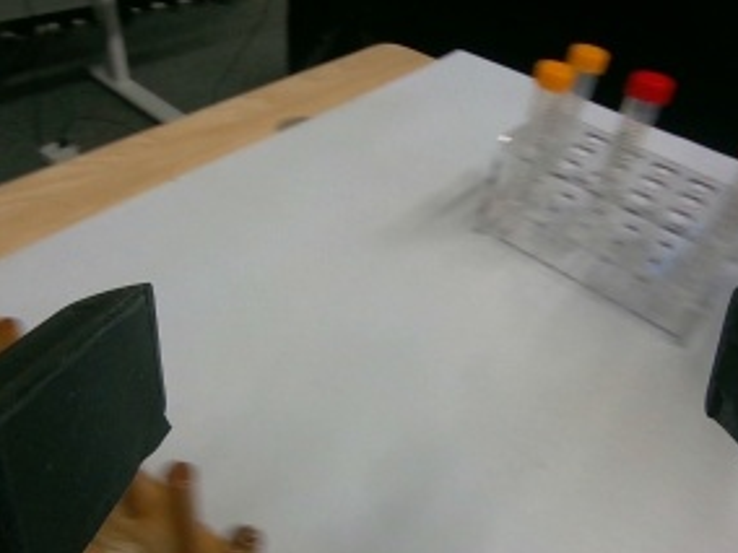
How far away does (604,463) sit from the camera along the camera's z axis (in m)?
0.273

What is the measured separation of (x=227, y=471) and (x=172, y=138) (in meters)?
0.325

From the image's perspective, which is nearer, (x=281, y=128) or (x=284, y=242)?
(x=284, y=242)

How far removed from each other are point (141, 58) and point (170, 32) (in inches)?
9.99

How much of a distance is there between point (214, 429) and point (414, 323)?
126 millimetres

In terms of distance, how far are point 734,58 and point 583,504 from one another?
88.2cm

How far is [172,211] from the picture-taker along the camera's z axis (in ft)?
1.242

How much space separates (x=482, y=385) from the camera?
0.300m

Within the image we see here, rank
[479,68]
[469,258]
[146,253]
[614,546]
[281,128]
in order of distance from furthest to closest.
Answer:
[479,68]
[281,128]
[469,258]
[146,253]
[614,546]

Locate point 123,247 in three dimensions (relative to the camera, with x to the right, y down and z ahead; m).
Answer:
(-0.149, -0.017, 0.346)

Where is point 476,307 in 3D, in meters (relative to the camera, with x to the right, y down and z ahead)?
(0.066, 0.019, 0.344)

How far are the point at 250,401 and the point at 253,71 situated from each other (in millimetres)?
1899

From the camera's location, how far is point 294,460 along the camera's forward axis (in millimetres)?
256

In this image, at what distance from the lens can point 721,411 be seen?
0.084 metres

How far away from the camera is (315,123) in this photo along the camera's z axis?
48.8 cm

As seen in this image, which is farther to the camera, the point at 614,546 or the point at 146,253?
the point at 146,253

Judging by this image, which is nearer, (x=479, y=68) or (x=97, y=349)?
(x=97, y=349)

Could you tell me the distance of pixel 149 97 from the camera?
5.530 ft

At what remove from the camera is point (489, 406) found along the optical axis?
0.290 metres

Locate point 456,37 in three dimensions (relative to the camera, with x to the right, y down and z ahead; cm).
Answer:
(20.4, -56.0, 132.4)

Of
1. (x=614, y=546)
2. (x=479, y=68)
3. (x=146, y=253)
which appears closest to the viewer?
(x=614, y=546)

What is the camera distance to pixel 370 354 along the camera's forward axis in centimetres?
30.7

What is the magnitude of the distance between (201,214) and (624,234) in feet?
0.881
